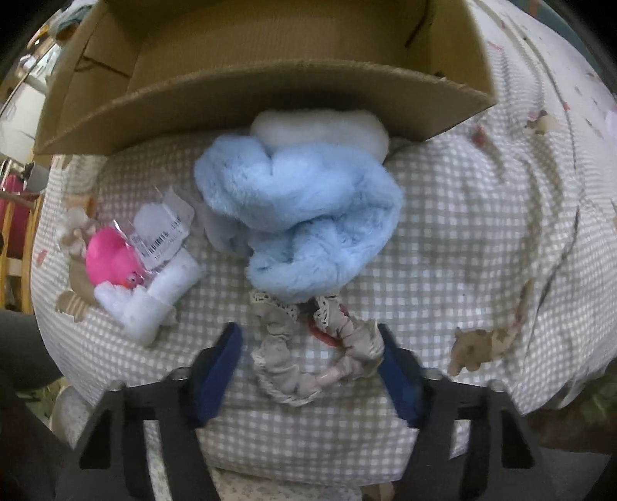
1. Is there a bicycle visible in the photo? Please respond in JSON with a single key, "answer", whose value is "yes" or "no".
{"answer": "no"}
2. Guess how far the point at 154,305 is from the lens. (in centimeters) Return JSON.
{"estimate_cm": 11.0}
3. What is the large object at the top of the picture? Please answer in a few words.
An open cardboard box
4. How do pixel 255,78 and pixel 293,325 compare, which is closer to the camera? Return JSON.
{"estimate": "pixel 255,78"}
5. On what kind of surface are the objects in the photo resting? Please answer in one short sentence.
The objects are resting on a surface covered with a pale checked cloth.
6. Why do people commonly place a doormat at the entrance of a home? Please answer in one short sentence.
A doormat allows people to wipe dirt and moisture from their shoes before entering.
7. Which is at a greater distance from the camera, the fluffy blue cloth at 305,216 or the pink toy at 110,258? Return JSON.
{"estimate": "pink toy"}
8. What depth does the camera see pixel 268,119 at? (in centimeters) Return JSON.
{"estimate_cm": 8.3}
